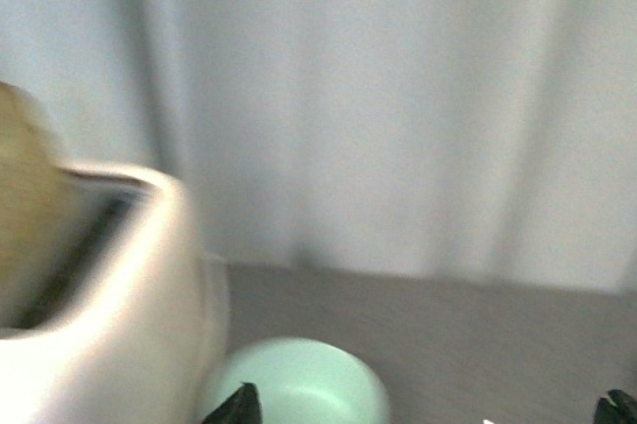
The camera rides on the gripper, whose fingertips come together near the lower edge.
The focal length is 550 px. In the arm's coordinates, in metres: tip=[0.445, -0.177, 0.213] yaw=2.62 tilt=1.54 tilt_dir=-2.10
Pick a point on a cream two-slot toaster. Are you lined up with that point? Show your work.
Cream two-slot toaster: at (68, 391)
Going straight down, the gripper lands: below the image
Error right in the image: about -0.124 m
Error up in the image: about 0.098 m
Image right, in the arm's axes = (cos(yaw), sin(yaw)) = (cos(2.62), sin(2.62)) = (-0.867, 0.498)
Image up, in the arm's axes = (-sin(yaw), cos(yaw)) = (-0.498, -0.867)
Move = error right * image right + error up * image up = -0.124 * (-0.867, 0.498) + 0.098 * (-0.498, -0.867) = (0.059, -0.147) m
New position = tip + move = (0.445, -0.177) + (0.059, -0.147) = (0.504, -0.324) m
Distance to move = sqrt(0.059^2 + (-0.147)^2) = 0.158 m
Lined up (within 0.02 m)? 0.158 >= 0.02, so no
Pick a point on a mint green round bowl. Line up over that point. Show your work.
Mint green round bowl: at (323, 400)
Going straight down, the gripper lands: below the image
Error right in the image: about -0.015 m
Error up in the image: about 0.241 m
Image right, in the arm's axes = (cos(yaw), sin(yaw)) = (cos(2.62), sin(2.62)) = (-0.867, 0.498)
Image up, in the arm's axes = (-sin(yaw), cos(yaw)) = (-0.498, -0.867)
Move = error right * image right + error up * image up = -0.015 * (-0.867, 0.498) + 0.241 * (-0.498, -0.867) = (-0.107, -0.216) m
New position = tip + move = (0.445, -0.177) + (-0.107, -0.216) = (0.338, -0.393) m
Distance to move = sqrt((-0.107)^2 + (-0.216)^2) = 0.241 m
Lined up before the move (within 0.02 m)? 0.241 >= 0.02, so no
